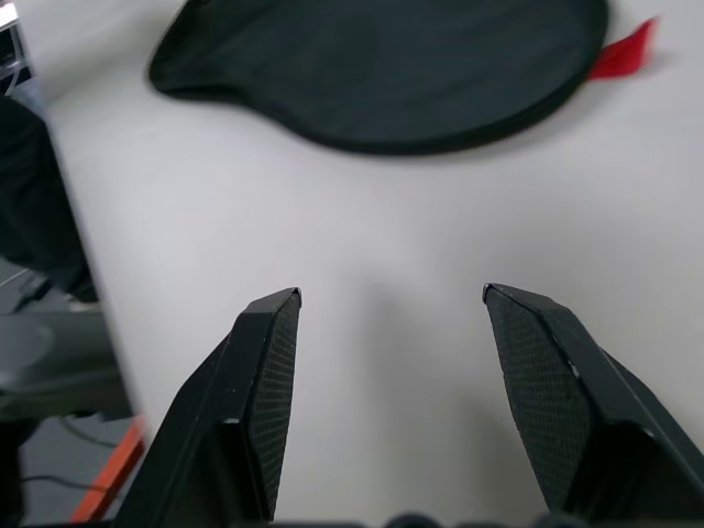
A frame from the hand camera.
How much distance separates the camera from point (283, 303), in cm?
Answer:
around 8.6 cm
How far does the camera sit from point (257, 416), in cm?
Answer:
around 6.5 cm
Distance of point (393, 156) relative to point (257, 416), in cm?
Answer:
around 15.6 cm
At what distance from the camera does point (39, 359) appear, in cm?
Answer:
around 39.6 cm
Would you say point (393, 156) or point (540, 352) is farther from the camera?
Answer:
point (393, 156)
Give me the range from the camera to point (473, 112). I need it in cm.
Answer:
around 19.2 cm
